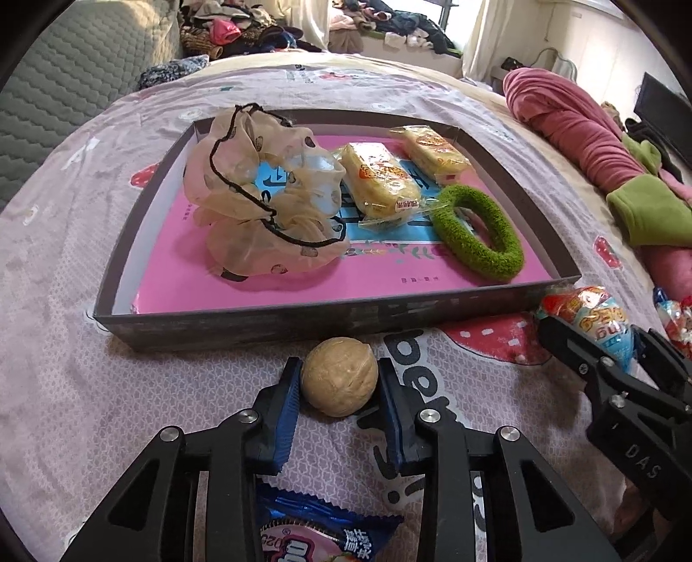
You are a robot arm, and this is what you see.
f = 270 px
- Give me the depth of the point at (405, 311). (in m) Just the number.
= 0.122
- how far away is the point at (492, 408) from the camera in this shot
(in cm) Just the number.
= 11.3
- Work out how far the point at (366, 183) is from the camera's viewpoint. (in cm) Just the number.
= 16.0
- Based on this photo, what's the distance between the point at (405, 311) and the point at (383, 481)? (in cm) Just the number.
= 7.8
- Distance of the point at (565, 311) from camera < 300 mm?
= yes
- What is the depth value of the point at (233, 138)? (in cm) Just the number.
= 12.0
